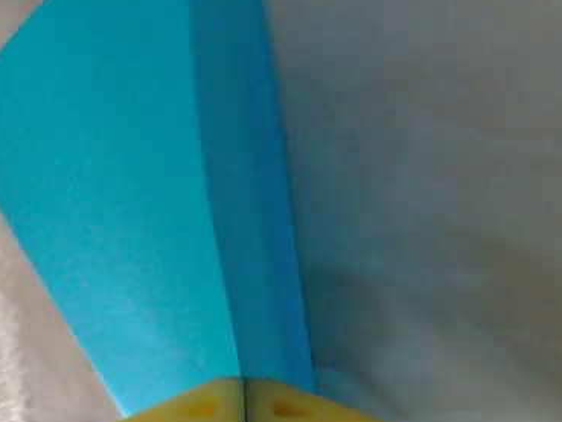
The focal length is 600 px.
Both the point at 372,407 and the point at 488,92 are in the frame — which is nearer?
the point at 488,92

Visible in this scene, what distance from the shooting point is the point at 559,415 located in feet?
0.311

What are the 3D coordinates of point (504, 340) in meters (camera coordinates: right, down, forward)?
(0.035, 0.020, 0.098)

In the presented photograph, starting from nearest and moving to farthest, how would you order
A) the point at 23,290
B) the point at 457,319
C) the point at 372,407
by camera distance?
the point at 457,319 < the point at 372,407 < the point at 23,290

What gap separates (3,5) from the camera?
0.749 ft

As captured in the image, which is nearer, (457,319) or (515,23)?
(515,23)

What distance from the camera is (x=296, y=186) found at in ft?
0.412

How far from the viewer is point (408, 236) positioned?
10.7 cm

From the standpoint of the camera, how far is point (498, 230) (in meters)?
0.094

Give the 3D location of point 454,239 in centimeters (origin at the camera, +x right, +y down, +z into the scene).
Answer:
(2.8, 0.5, 10.1)

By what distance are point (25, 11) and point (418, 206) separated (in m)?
0.177

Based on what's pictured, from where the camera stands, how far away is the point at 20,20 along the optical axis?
0.720ft

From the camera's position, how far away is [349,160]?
0.113 meters

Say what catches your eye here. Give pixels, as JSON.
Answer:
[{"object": "paper plane", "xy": [150, 162]}]

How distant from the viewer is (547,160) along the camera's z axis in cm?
8.6

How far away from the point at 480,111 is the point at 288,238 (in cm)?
5.1
